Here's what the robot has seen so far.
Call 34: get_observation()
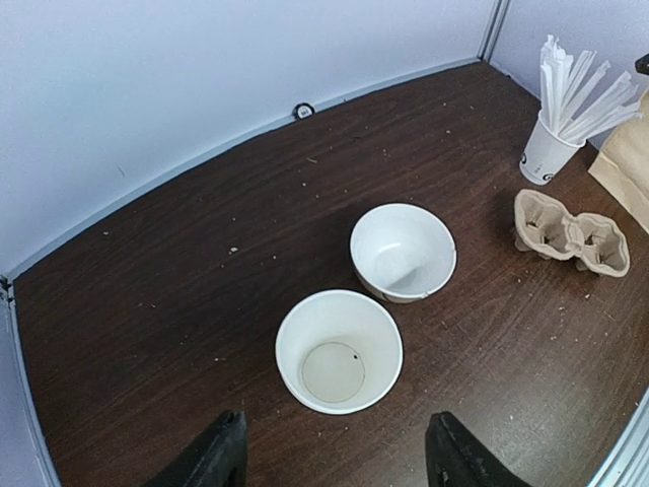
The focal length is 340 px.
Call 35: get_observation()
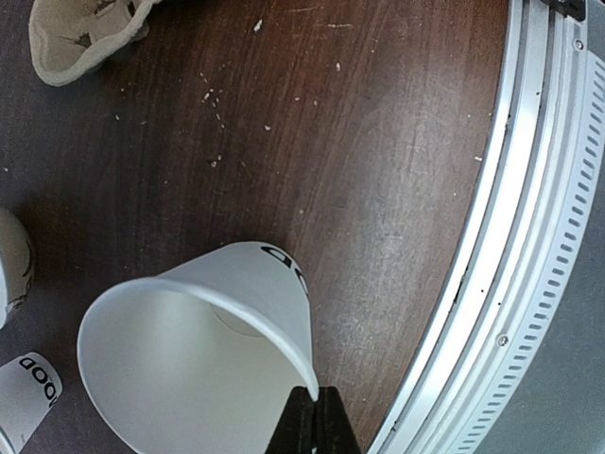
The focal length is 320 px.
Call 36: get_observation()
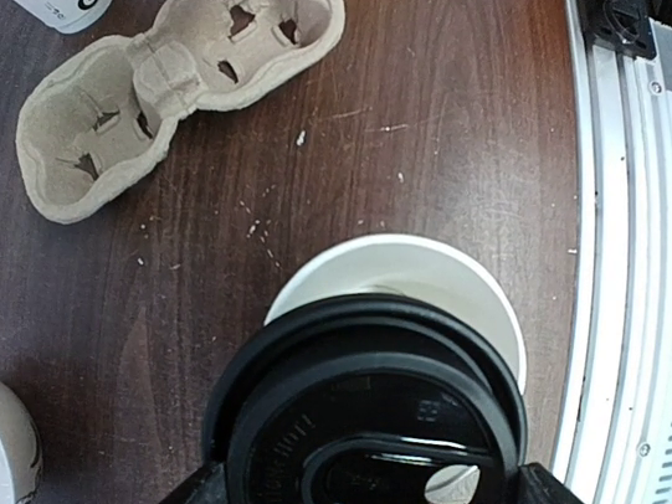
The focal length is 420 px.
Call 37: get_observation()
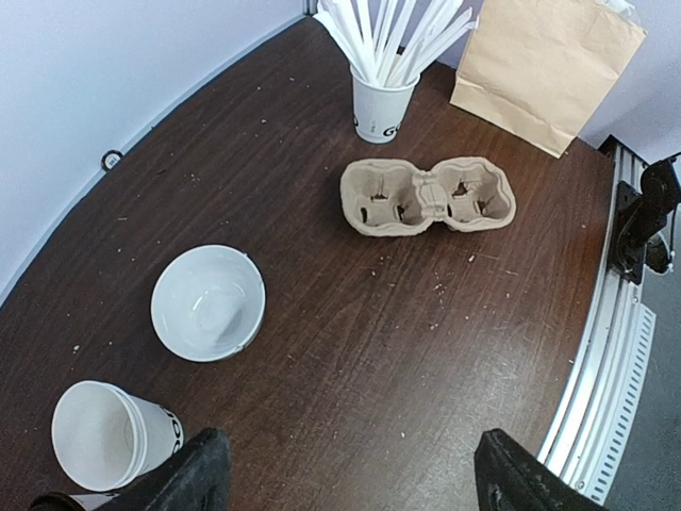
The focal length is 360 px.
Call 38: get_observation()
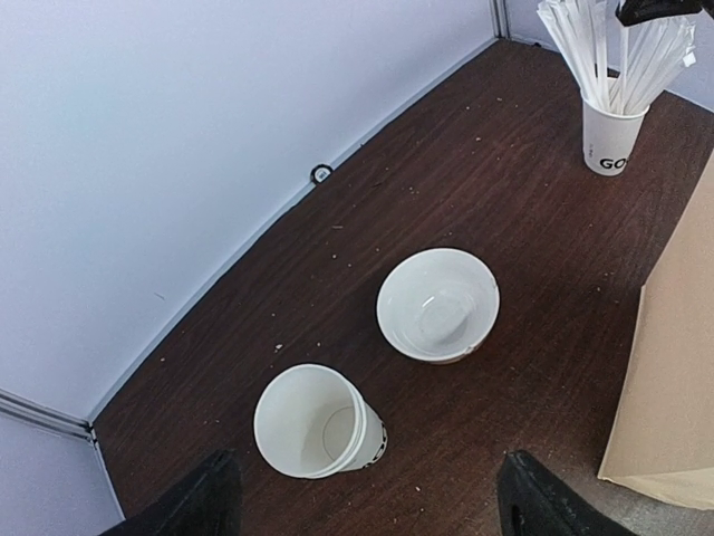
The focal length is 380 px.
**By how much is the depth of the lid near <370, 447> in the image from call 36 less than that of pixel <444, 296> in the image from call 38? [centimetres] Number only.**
31.2

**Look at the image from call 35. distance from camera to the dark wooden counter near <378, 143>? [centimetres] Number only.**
20.6

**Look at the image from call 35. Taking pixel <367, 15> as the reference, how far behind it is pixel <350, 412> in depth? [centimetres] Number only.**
6.8

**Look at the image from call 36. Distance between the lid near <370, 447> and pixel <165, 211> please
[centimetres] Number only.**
20.9

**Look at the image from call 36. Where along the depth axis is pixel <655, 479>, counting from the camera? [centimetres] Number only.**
21.4

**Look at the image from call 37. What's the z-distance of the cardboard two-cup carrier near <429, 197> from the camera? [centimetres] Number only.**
40.6

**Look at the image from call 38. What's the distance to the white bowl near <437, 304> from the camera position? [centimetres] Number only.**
39.5

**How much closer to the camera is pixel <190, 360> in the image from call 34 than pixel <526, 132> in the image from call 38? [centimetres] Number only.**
15.1

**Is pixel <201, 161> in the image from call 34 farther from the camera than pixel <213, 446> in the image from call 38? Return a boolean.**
true

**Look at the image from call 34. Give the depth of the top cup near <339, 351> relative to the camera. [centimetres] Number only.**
32.7

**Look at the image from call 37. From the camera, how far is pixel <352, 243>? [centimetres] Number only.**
42.5

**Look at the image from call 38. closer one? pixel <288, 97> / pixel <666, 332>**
pixel <666, 332>

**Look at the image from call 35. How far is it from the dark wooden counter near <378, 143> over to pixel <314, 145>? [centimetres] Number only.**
4.4

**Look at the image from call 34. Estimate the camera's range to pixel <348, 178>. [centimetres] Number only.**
49.0

